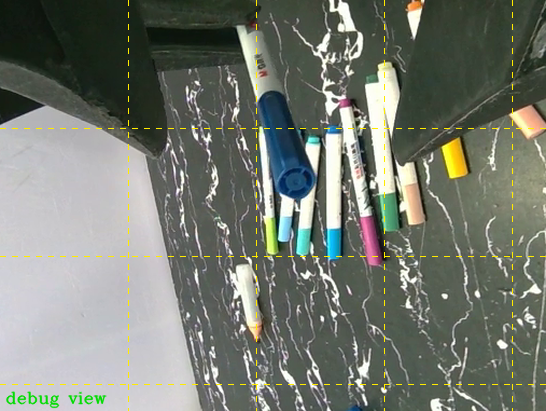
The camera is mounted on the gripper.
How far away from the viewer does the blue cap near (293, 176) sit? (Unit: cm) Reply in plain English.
12.5 centimeters from the camera.

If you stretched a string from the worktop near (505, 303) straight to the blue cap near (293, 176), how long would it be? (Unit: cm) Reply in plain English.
Just about 22.4 centimeters.

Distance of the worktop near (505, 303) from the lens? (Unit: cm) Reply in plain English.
It's 27.6 centimeters away.

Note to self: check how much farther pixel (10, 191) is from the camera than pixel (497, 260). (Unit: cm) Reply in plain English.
40.7 centimeters more distance.

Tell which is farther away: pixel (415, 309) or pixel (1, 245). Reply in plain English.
It would be pixel (1, 245).

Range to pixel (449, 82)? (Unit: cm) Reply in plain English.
That's 10.3 centimeters.

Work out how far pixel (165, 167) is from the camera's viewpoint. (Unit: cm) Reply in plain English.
It's about 70.9 centimeters away.

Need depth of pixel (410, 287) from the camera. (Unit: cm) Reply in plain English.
That's 33.9 centimeters.

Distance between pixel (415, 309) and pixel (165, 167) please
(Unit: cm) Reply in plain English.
Best guess: 49.6 centimeters.

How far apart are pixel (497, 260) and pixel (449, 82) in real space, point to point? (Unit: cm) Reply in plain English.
Best guess: 21.2 centimeters.

